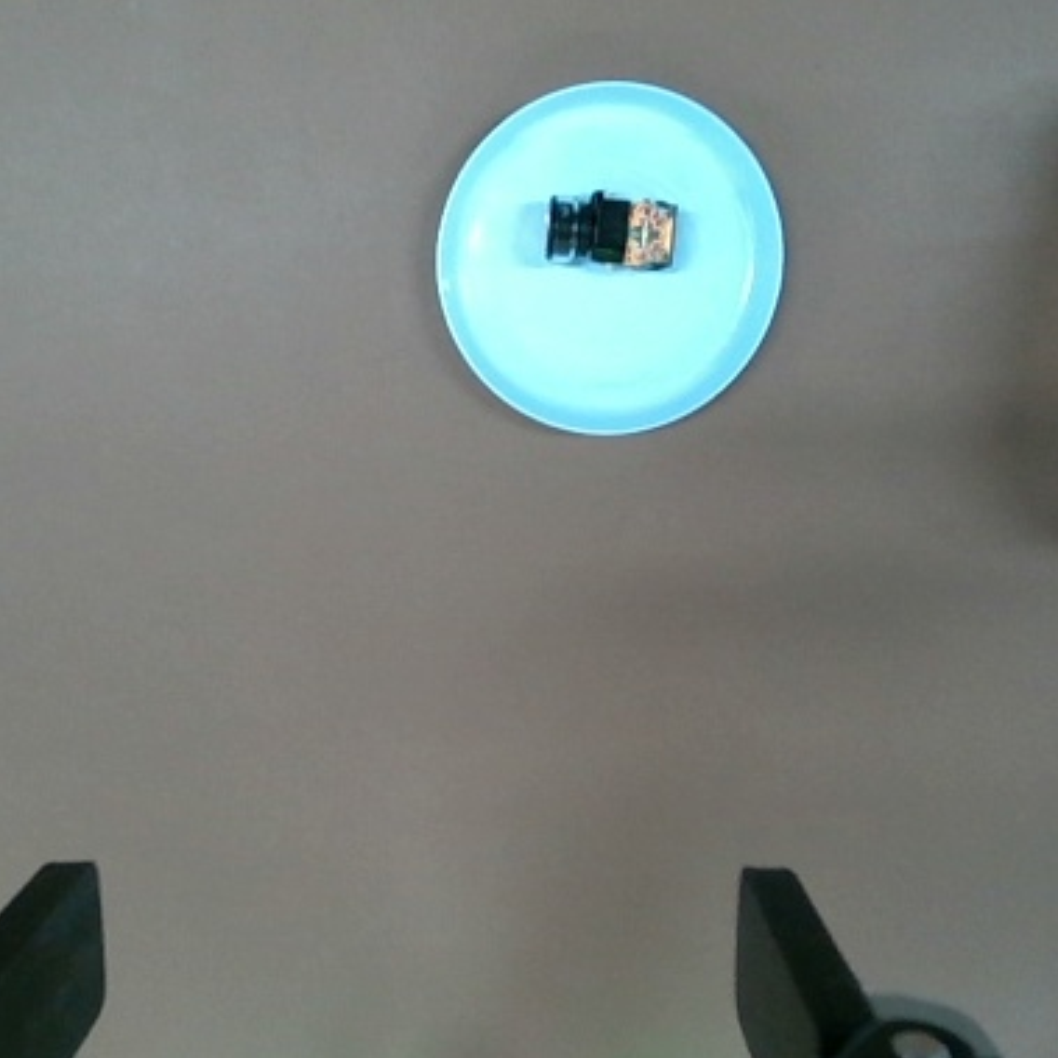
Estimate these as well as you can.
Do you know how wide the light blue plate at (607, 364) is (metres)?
0.187 metres.

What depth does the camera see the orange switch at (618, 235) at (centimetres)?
56.6 centimetres.

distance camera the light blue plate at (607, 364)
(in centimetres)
60.5 centimetres.

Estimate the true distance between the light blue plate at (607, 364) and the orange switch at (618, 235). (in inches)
2.9 inches.

